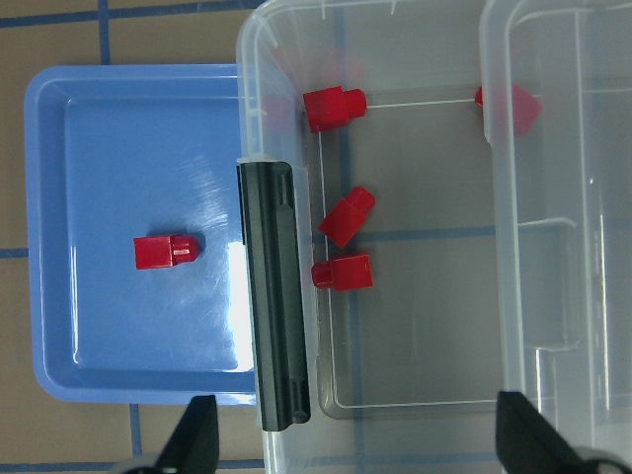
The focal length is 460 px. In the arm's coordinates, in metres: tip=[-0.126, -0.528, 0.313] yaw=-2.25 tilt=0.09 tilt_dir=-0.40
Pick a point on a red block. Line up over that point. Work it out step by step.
Red block: pixel (348, 272)
Spot straight below the gripper: (342, 293)
Error right in the picture: about 0.006 m
Error up in the picture: about 0.020 m
Picture right, in the arm's axes = (cos(yaw), sin(yaw)) = (cos(-2.25), sin(-2.25)) = (-0.628, -0.778)
Picture up, in the arm's axes = (-sin(yaw), cos(yaw)) = (0.778, -0.628)
Move = error right * picture right + error up * picture up = 0.006 * (-0.628, -0.778) + 0.020 * (0.778, -0.628) = (0.012, -0.017) m
New position = tip + move = (-0.126, -0.528) + (0.012, -0.017) = (-0.114, -0.545) m
Length of the move = sqrt(0.012^2 + (-0.017)^2) = 0.021 m
Lined up to begin with (within 0.02 m)? 0.021 >= 0.02, so no
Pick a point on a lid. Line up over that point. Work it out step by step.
Lid: pixel (132, 145)
Spot straight below the gripper: (342, 293)
Error right in the picture: about -0.210 m
Error up in the picture: about 0.150 m
Picture right, in the arm's axes = (cos(yaw), sin(yaw)) = (cos(-2.25), sin(-2.25)) = (-0.628, -0.778)
Picture up, in the arm's axes = (-sin(yaw), cos(yaw)) = (0.778, -0.628)
Move = error right * picture right + error up * picture up = -0.210 * (-0.628, -0.778) + 0.150 * (0.778, -0.628) = (0.249, 0.069) m
New position = tip + move = (-0.126, -0.528) + (0.249, 0.069) = (0.123, -0.459) m
Length of the move = sqrt(0.249^2 + 0.069^2) = 0.258 m
Lined up to begin with (within 0.02 m)? 0.258 >= 0.02, so no
